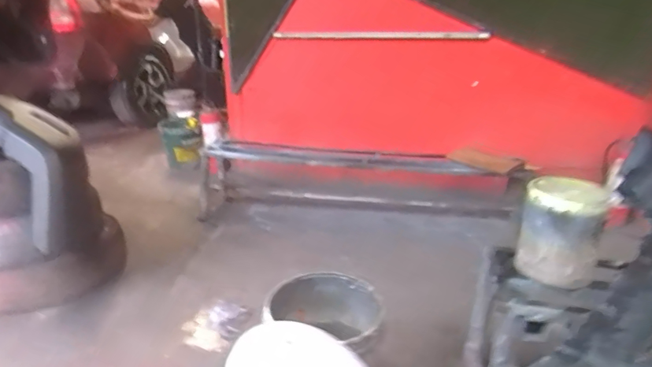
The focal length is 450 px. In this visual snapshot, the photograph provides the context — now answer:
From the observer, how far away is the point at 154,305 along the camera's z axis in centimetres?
168.8

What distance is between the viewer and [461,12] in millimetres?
2315

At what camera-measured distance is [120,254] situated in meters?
1.864

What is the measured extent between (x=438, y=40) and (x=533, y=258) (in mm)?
1591

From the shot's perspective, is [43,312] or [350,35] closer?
[43,312]

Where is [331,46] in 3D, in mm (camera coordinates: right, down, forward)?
(33, -768, 2534)

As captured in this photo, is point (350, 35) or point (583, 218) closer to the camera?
point (583, 218)

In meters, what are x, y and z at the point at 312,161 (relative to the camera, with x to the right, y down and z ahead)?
(-0.069, -0.112, 2.263)

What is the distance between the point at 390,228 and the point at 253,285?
81.1 centimetres

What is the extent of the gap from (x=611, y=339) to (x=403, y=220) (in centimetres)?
149.9

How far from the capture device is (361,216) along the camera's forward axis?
2.365m

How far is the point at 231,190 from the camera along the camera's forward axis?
249.4 cm

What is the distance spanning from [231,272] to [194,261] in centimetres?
18.8

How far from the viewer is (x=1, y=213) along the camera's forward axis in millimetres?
1498

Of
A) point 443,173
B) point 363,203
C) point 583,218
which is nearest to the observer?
point 583,218

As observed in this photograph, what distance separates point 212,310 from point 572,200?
124.4 centimetres

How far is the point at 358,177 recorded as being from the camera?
88.74 inches

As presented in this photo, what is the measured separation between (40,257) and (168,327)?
1.687 ft

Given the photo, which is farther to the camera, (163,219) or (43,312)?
(163,219)

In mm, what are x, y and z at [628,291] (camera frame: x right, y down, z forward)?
(652, 233, 976)

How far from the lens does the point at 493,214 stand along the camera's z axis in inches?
88.63

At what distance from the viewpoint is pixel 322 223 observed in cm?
238.8

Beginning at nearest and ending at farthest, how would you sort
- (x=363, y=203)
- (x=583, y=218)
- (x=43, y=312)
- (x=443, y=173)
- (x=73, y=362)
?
(x=583, y=218), (x=73, y=362), (x=43, y=312), (x=443, y=173), (x=363, y=203)
